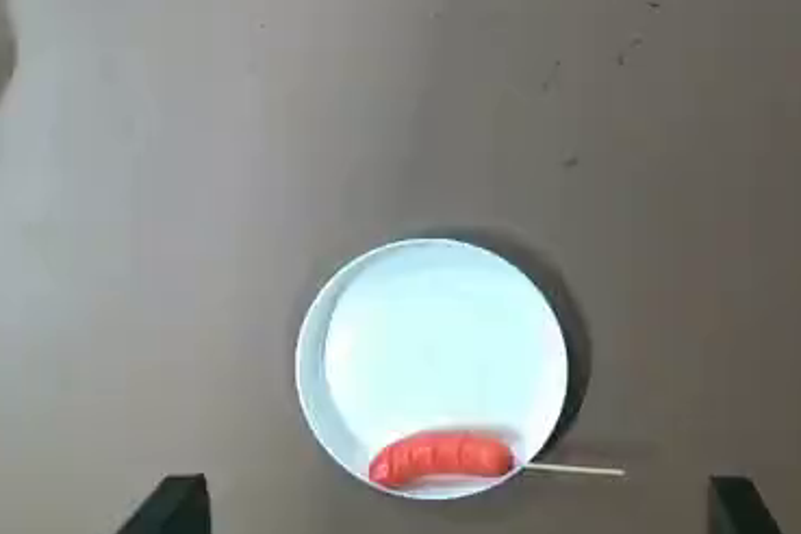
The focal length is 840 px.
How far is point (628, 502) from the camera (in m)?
0.597
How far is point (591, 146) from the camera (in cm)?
56.5
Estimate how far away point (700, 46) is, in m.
0.556
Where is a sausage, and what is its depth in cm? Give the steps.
Pixel: (417, 456)
Edge pixels: (372, 464), (508, 449)
Size in the image = sqrt((508 - 372)^2 + (464 - 449)^2) = 137 px
Physical size: about 9.3 cm
Depth = focal length * physical size / size in the image = 840 * 9.3 / 137 = 57.0 cm
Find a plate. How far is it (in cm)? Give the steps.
Pixel: (428, 337)
Edge pixels: (296, 369), (567, 369)
Size in the image = 567 - 296 = 271 px
Physical size: about 18.4 cm
Depth = focal length * physical size / size in the image = 840 * 18.4 / 271 = 57.0 cm
